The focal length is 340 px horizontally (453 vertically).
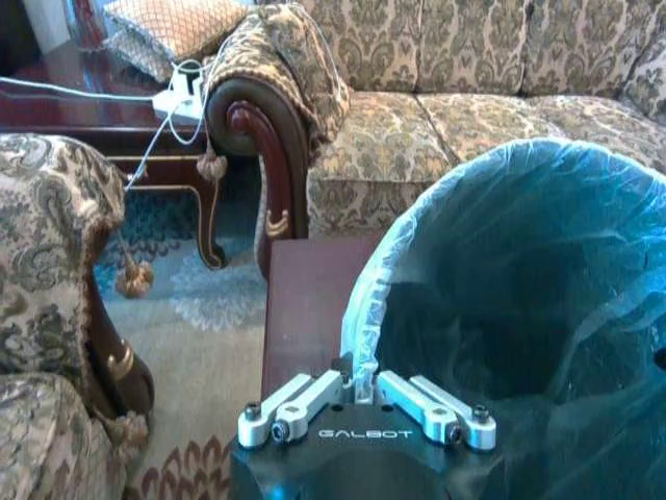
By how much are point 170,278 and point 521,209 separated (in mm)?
1434

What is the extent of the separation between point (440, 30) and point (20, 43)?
1991 millimetres

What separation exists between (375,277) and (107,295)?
58.17 inches

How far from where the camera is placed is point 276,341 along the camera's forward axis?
0.616 metres

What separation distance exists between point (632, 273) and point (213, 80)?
3.484 ft

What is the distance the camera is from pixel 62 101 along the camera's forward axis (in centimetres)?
123.3

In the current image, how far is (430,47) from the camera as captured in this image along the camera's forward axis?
155.5 cm

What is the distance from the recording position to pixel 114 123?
1158 mm

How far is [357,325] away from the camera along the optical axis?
0.657 ft

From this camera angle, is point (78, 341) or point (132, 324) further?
point (132, 324)

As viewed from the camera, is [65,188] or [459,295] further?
[65,188]

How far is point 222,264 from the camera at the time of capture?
1.459m

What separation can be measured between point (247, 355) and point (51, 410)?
66.6cm

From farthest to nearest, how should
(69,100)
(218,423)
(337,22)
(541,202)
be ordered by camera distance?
1. (337,22)
2. (69,100)
3. (218,423)
4. (541,202)

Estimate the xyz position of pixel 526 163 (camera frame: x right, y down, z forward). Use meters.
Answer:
(0.145, -0.050, 0.258)

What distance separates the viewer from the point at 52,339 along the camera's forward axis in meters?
0.641

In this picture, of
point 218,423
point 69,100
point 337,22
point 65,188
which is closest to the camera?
point 65,188

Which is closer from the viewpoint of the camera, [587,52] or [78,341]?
[78,341]

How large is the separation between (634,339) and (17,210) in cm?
86.4

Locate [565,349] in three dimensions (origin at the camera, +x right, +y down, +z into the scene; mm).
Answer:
(203, 66, 297)

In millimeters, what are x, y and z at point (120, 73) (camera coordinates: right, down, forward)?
(-905, -551, 1395)

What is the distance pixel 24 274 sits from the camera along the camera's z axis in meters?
0.600

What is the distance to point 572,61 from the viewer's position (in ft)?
5.281
